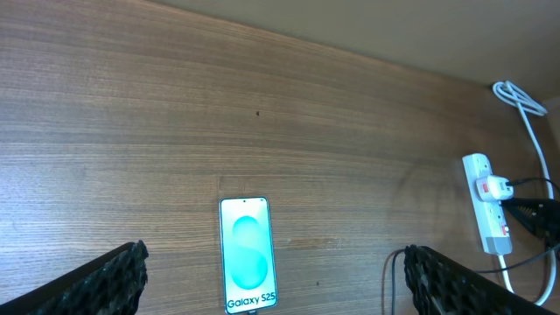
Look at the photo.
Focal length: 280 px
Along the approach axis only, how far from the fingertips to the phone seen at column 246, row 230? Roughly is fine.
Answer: Approx. 0.23 meters.
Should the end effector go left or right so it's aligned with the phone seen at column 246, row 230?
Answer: Easy: left.
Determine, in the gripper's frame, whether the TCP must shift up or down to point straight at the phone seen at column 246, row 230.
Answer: You'd move down.
